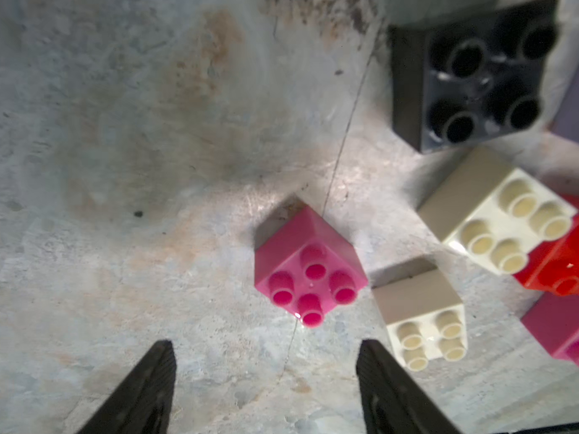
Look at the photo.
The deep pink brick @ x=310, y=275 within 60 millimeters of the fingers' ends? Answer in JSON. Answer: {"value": true}
